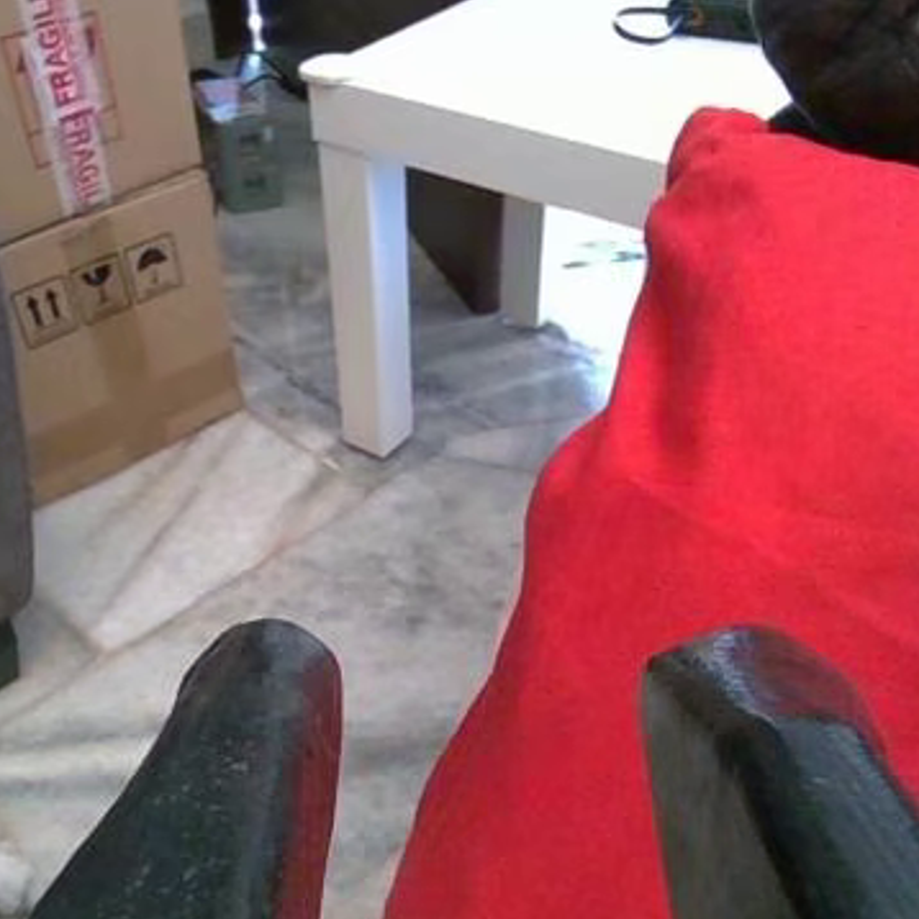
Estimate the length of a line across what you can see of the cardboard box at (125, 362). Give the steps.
True size: about 21.6 cm
Endpoints: (103, 212), (139, 456)
Size in the image = sqrt((139 - 103)^2 + (456 - 212)^2) = 247 px
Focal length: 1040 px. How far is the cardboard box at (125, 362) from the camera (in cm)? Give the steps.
Distance = focal length * true size / size in the image = 1040 * 21.6 / 247 = 90.9 cm
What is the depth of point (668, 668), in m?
0.099
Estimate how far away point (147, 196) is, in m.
0.843
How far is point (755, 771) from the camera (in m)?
0.072
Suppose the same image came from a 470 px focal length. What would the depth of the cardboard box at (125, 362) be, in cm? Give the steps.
Distance = focal length * true size / size in the image = 470 * 21.6 / 247 = 41.1 cm
